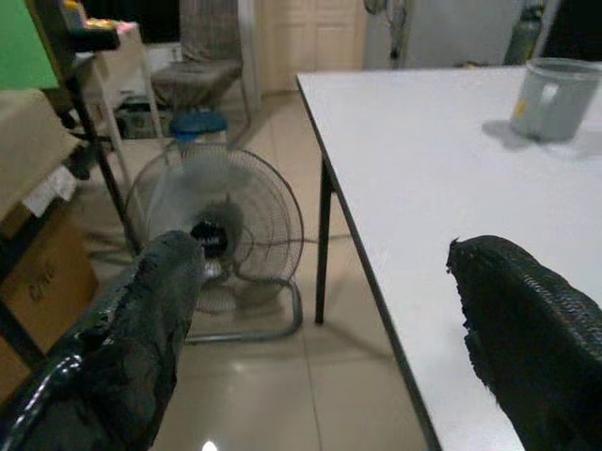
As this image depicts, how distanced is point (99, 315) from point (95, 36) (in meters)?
1.15

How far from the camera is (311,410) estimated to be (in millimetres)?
890

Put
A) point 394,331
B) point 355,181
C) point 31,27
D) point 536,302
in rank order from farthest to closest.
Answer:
point 31,27 → point 355,181 → point 394,331 → point 536,302

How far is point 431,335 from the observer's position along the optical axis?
24.3cm

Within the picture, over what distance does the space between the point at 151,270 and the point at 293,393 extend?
37.03 inches

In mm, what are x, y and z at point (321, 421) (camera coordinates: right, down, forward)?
(45, 452, 868)

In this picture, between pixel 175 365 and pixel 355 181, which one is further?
pixel 355 181

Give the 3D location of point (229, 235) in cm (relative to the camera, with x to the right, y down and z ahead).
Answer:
(-16.9, 3.1, 89.8)

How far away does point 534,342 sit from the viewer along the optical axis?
0.07m

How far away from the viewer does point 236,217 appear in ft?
3.05

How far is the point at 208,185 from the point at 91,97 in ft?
1.40

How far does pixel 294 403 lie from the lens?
0.90 m

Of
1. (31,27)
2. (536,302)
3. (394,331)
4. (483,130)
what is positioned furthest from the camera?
(31,27)

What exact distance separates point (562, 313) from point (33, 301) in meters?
1.06

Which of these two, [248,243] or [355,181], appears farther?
[248,243]

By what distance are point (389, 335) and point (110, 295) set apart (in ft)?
0.72

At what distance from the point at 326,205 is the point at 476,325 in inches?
28.54

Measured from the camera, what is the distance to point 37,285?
2.934 feet

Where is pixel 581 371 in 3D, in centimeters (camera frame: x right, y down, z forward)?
(4.5, 2.4, 6.1)

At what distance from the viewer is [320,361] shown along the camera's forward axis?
98.9 cm

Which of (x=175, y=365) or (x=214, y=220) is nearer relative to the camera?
(x=175, y=365)

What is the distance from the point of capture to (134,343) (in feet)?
0.20

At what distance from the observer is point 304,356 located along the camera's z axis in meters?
1.00
